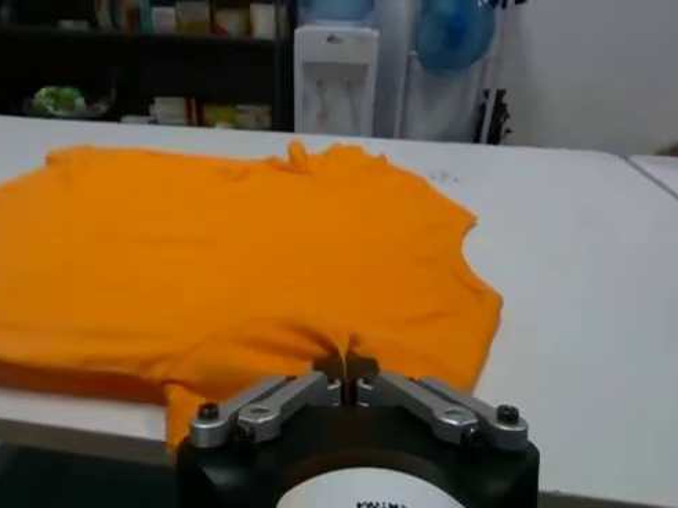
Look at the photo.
(1) The point at (x=565, y=204) or the point at (x=158, y=421), which one's closer?
[A] the point at (x=158, y=421)
[B] the point at (x=565, y=204)
Solution: A
(2) Give me the range from the camera to the point at (x=196, y=360).
[A] 6.9 cm
[B] 53.2 cm
[C] 13.6 cm
[D] 26.9 cm
Solution: D
(3) Where along the depth axis is the point at (x=84, y=151), counting from the camera?
[A] 25.3 cm
[B] 39.6 cm
[C] 62.1 cm
[D] 16.2 cm
Solution: C
(4) Depth comparison between the point at (x=231, y=218) and the point at (x=396, y=145): which is farther?
[A] the point at (x=231, y=218)
[B] the point at (x=396, y=145)
Solution: B
(5) In the actual world, the point at (x=316, y=100) is how far from the point at (x=396, y=145)?
[A] 104.4 cm
[B] 74.4 cm
[C] 53.0 cm
[D] 146.6 cm
Solution: A
(6) From where this photo was taken, how far away is the point at (x=316, y=100)?
[A] 288.8 cm
[B] 167.4 cm
Solution: B
(7) Estimate, in the real 3D scene, the distance from the point at (x=158, y=421) to the point at (x=196, y=360).
[A] 10.1 cm
[B] 3.9 cm
[C] 6.3 cm
[D] 2.5 cm
Solution: B
